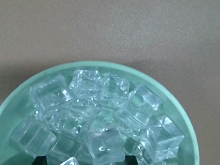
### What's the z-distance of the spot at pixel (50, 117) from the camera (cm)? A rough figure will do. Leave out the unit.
16

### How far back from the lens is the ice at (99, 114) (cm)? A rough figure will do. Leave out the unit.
16

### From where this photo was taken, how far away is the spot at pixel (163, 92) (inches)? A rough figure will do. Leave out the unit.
6

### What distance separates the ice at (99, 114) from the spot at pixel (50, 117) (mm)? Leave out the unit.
36

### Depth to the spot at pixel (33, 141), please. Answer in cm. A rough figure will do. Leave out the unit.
15

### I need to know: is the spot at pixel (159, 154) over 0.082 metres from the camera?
yes

